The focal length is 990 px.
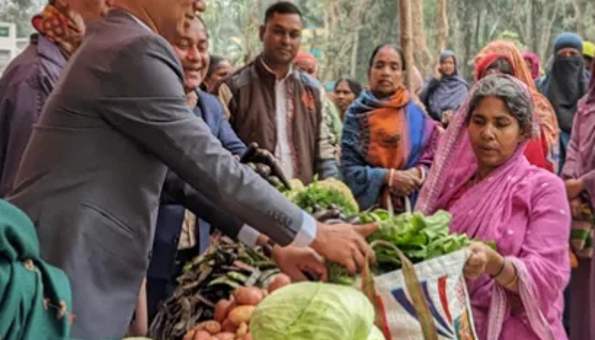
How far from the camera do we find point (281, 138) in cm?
565

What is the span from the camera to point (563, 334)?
3.35 m

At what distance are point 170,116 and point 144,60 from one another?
0.51 feet

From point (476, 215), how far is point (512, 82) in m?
0.50

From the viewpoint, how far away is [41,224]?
7.80ft

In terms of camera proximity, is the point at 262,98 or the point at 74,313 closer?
the point at 74,313

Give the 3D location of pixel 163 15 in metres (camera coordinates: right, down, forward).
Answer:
(-0.34, -0.40, 2.57)

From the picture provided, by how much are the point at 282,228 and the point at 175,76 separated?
0.46m

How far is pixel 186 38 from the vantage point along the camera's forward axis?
9.03 ft

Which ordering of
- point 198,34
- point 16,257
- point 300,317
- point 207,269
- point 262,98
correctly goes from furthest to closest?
point 262,98 → point 198,34 → point 207,269 → point 300,317 → point 16,257

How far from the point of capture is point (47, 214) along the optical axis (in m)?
2.37

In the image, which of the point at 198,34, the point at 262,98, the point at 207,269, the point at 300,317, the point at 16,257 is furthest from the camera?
the point at 262,98

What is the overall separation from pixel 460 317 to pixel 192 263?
3.07 ft

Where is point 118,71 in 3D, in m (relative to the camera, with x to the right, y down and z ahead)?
(-0.43, -0.23, 2.39)

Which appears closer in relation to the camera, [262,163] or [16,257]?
[16,257]

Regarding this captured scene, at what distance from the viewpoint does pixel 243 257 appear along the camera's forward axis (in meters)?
2.97

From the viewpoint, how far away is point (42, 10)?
3737 mm

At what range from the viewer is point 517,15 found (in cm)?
3541

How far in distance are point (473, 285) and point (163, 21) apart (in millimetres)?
1384

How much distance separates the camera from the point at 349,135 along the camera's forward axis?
6226 mm

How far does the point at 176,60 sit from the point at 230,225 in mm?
613

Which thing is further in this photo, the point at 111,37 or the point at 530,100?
the point at 530,100

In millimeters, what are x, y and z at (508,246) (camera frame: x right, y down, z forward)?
(693, 251, 3247)
